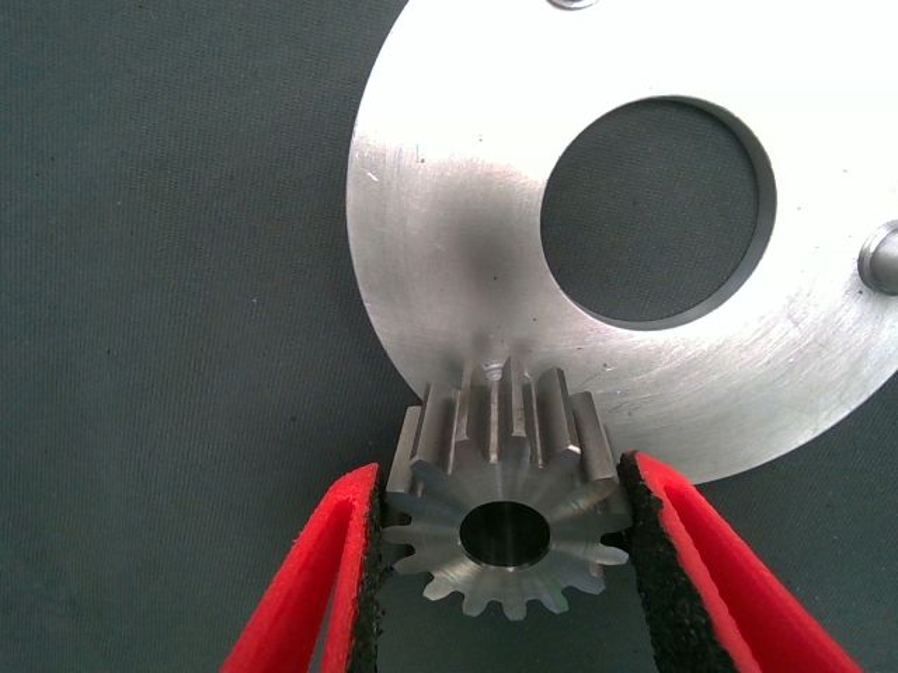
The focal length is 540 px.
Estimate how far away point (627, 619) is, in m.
0.159
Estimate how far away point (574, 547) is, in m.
0.090
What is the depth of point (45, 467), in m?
0.157
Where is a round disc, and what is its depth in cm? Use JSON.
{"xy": [463, 184], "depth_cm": 11.7}
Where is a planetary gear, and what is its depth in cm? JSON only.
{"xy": [505, 512], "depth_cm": 9.4}
